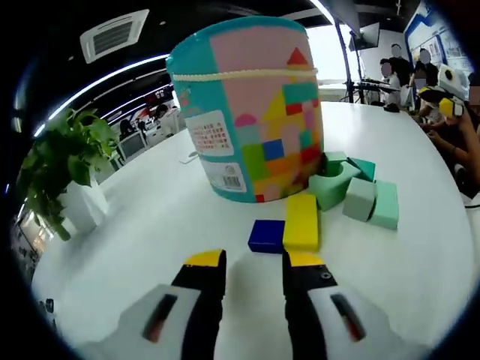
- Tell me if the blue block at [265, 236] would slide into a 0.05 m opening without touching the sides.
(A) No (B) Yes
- (B) Yes
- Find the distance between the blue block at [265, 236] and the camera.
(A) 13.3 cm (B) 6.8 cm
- (A) 13.3 cm
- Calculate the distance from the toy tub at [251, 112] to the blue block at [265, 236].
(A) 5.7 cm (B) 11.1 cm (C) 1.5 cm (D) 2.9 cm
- (B) 11.1 cm
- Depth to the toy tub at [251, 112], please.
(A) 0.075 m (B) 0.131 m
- (B) 0.131 m
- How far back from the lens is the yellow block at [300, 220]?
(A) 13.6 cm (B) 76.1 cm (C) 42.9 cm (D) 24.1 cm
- (A) 13.6 cm
